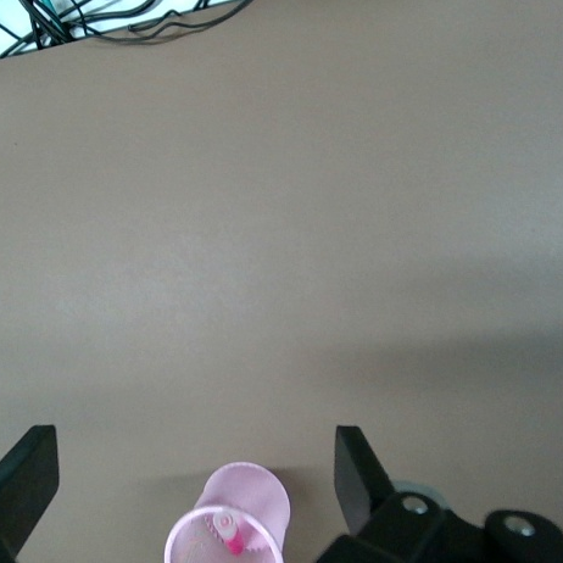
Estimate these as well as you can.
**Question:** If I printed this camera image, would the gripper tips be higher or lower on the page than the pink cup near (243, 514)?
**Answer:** Higher

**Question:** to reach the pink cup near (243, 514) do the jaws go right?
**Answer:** Yes

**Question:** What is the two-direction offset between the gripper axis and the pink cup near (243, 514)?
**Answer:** 0.022 meters right, 0.127 meters down

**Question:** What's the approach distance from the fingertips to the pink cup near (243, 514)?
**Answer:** 0.167 meters

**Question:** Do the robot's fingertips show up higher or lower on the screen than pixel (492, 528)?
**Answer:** Higher

